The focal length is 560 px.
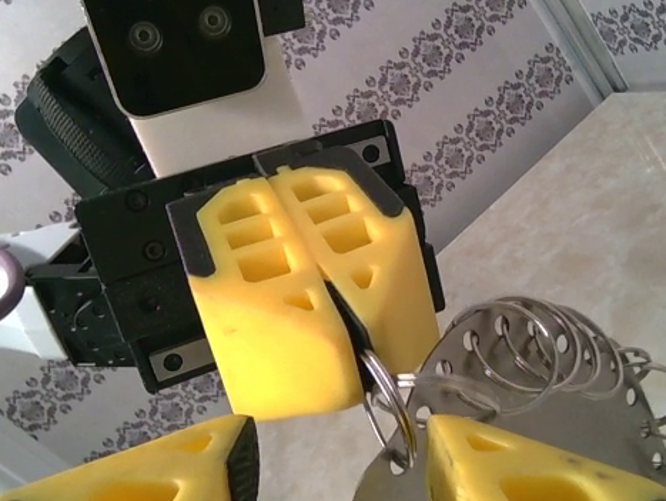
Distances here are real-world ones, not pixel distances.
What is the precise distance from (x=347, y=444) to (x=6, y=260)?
40.6 centimetres

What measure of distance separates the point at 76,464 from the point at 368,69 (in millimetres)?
669

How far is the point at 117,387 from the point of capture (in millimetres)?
763

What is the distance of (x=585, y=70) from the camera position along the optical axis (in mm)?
804

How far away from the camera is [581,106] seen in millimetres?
828

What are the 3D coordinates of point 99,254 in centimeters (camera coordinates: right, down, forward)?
(-6.6, 0.1, 15.7)

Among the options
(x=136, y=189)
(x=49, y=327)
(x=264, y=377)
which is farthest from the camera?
(x=49, y=327)

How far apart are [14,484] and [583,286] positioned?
0.509 metres

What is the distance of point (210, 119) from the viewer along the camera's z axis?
0.534 feet

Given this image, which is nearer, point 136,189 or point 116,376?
point 136,189

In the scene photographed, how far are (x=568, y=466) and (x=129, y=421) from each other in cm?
79.9

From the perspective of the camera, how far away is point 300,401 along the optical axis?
10.9 cm

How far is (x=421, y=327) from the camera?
11.8 cm

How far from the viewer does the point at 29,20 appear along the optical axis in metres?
0.637

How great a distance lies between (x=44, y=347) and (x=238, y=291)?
0.224 metres

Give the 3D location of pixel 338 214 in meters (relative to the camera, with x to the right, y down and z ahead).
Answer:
(0.001, -0.008, 0.132)

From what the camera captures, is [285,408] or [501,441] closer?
[501,441]

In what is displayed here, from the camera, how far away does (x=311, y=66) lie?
0.725 metres

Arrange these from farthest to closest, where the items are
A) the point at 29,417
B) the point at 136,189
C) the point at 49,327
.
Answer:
1. the point at 29,417
2. the point at 49,327
3. the point at 136,189

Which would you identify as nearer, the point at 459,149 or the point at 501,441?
the point at 501,441

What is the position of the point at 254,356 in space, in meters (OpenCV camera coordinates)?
(-0.015, 0.021, 0.110)

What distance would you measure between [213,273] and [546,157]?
2.431 ft

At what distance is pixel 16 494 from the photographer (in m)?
0.069
